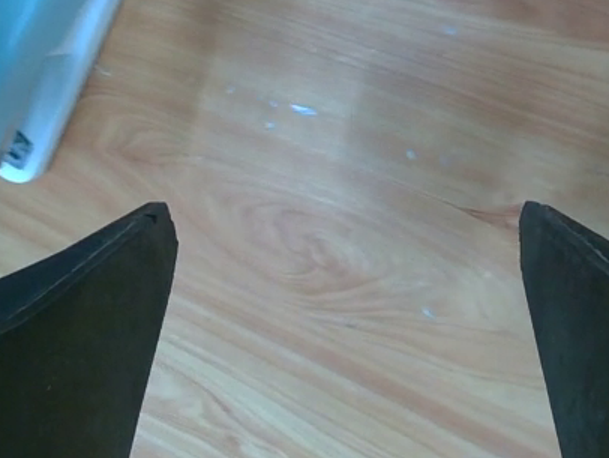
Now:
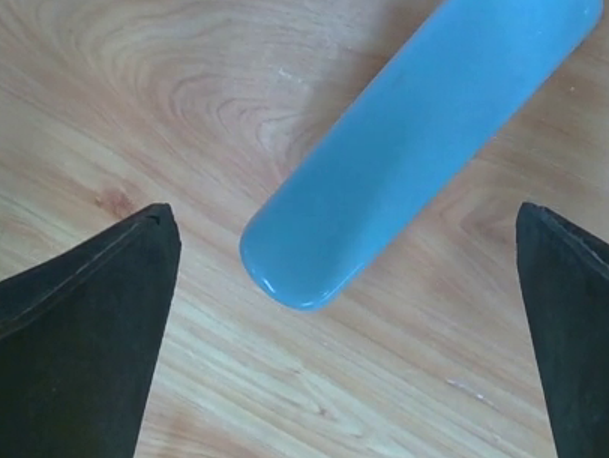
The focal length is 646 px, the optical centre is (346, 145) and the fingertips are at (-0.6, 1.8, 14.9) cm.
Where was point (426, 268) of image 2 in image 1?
[96, 192]
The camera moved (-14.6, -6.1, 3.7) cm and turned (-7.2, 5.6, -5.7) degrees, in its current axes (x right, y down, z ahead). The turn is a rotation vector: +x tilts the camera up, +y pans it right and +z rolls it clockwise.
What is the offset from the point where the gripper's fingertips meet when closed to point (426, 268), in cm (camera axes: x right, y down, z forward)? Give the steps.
In image 1: (96, 192)
Lens distortion: small
Corrected for the turn = (96, 192) rotated by (7.2, -5.6, 5.7) degrees = (20, 82)
Parallax in x = 20 - 426 = -406 px
Pixels from centre = 20 - 346 = -326 px
Depth = (focal length * move right - pixels from centre * move ahead) / parallax = (646 * (-14.6) - (-326) * 3.7) / (-406) = (-9431.6 - (-1206.2)) / (-406) = -8225.4 / (-406) = 20.3 cm
Right of the camera = (x - centre x) * depth / focal length = (426 - 346) * 20.3 / 646 = 2.5 cm
Down from the camera = (y - centre y) * depth / focal length = (268 - 145) * 20.3 / 646 = 3.9 cm
Offset = (right, down, depth) - fingertips = (2.5, 3.9, 20.3) - (-0.6, 1.8, 14.9) = (3.1, 2.1, 5.4) cm
If I closed now, would that point be between the fingertips? no
